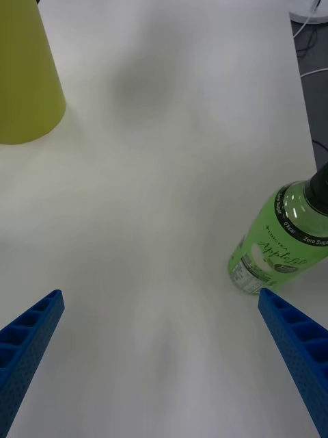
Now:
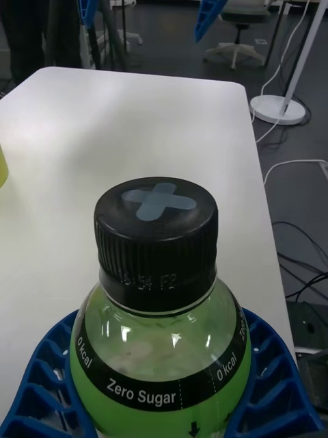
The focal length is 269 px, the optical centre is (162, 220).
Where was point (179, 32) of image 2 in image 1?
out of view
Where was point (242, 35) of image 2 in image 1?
out of view
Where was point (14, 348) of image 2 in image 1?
[116, 241]
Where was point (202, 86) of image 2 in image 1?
out of view
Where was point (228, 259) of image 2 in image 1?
[273, 170]
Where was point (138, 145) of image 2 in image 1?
[179, 64]
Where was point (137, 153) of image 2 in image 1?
[180, 74]
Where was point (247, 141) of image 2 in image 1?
[286, 54]
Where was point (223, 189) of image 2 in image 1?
[265, 106]
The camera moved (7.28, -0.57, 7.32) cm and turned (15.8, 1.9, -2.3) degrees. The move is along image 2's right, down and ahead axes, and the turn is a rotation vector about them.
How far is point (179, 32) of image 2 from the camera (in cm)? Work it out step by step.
Match in image 1: out of view, so can't triangulate
Depth ≈ 391.5 cm
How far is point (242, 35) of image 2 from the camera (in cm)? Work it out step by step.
Match in image 1: out of view, so can't triangulate
Depth ≈ 378.5 cm
